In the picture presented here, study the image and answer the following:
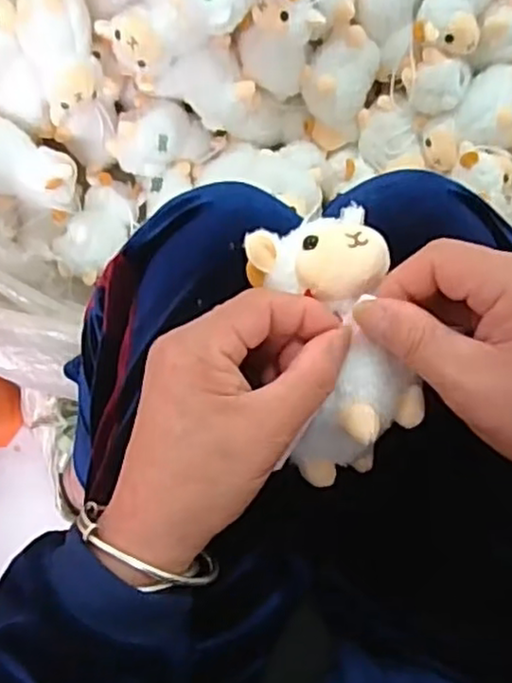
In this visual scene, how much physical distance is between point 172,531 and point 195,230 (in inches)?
6.57

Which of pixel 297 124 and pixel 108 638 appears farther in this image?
pixel 297 124

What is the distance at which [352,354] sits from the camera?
12.28 inches

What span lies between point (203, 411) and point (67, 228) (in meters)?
0.484

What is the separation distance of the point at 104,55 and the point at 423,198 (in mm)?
458

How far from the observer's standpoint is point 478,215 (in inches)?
14.32

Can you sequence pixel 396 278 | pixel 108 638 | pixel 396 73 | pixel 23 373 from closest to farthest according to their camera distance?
pixel 108 638
pixel 396 278
pixel 23 373
pixel 396 73

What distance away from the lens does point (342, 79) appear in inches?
27.44

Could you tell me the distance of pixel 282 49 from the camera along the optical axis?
0.673 metres

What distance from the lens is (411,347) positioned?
28.9cm

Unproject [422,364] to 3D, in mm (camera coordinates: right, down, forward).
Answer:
(70, 10, 286)

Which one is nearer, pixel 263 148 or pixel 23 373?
pixel 23 373

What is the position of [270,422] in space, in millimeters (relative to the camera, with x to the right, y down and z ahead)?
(6, 35, 285)

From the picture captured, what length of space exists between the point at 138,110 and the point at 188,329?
19.08 inches

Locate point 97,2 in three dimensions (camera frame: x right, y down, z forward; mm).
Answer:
(-152, -320, 684)

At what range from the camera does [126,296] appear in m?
0.381

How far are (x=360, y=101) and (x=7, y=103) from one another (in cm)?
34.8

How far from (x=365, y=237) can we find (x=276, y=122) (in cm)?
47.9

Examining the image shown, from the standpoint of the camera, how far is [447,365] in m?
0.280

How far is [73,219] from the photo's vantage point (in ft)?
2.321

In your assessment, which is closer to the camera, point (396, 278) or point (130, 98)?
point (396, 278)

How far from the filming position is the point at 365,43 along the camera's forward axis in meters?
0.692

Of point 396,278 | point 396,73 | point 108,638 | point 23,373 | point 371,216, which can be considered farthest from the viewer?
point 396,73
